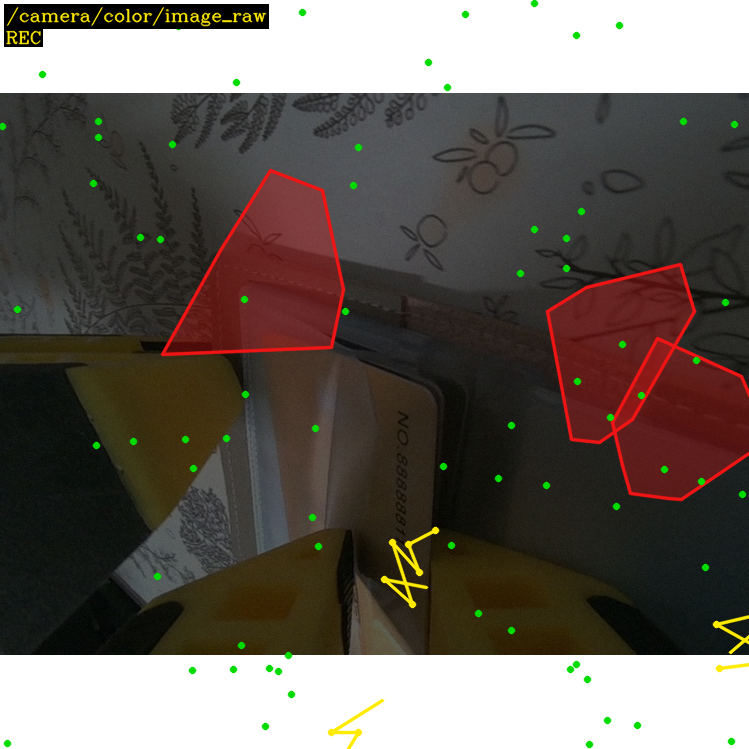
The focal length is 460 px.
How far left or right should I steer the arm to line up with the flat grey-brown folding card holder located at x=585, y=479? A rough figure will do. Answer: right by 30 millimetres
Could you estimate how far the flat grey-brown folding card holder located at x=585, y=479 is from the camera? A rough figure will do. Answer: roughly 69 millimetres
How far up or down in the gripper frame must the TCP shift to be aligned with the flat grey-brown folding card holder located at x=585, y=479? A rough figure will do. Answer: up by 28 millimetres
